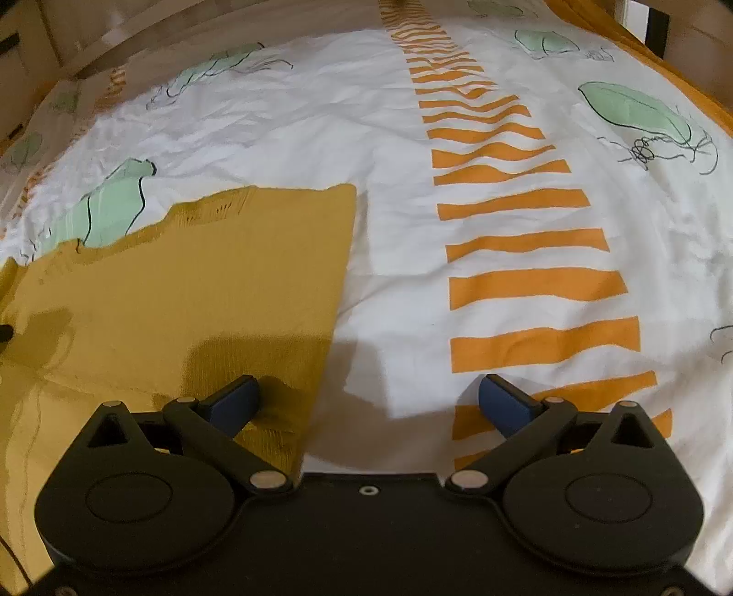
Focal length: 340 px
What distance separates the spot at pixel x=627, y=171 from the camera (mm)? 186 mm
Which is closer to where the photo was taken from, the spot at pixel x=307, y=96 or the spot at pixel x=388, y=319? the spot at pixel x=388, y=319
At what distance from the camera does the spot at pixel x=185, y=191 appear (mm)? 240 mm
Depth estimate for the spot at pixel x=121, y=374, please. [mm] 145 mm
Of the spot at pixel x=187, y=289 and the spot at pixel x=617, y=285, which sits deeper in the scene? the spot at pixel x=187, y=289
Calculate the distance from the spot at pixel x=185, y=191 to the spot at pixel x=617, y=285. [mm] 304 mm
